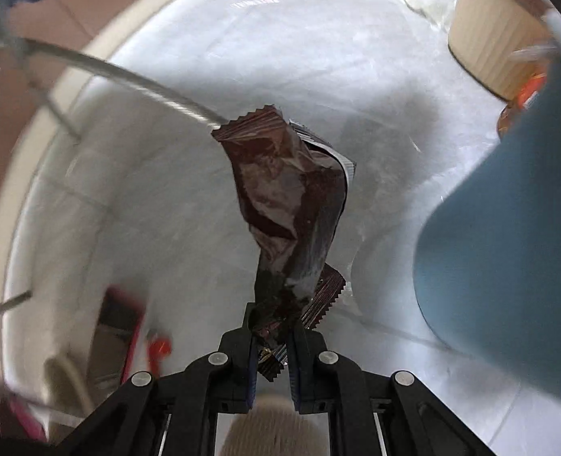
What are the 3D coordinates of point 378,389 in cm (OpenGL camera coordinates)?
(3.2, -5.0, -6.2)

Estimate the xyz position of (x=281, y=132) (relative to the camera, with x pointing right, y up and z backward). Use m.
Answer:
(0.001, 0.030, -0.075)

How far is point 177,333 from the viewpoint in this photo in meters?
0.239

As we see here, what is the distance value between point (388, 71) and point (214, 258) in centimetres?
36.8

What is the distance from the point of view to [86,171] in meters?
0.314

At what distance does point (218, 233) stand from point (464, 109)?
0.409 m

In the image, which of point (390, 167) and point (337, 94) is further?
point (337, 94)

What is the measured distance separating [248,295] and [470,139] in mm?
368

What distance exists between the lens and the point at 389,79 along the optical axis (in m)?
0.300

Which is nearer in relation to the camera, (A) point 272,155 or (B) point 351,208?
(A) point 272,155

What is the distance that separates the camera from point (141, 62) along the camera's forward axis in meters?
0.368

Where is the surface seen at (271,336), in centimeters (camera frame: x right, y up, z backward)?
(-0.4, -4.4, -9.5)

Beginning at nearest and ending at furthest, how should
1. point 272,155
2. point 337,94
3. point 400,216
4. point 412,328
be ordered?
point 272,155
point 412,328
point 400,216
point 337,94

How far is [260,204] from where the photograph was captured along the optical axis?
0.253ft

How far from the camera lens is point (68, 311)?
0.259 metres

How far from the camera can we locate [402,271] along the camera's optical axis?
0.772ft

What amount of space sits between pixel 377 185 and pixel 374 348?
6.84 inches

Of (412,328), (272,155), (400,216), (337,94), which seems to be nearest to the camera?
(272,155)

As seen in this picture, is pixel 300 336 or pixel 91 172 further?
pixel 91 172

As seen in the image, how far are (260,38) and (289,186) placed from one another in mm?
418

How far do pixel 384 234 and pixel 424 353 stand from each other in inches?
5.38

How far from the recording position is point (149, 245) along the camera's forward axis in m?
0.266

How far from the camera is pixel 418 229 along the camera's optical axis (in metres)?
0.245
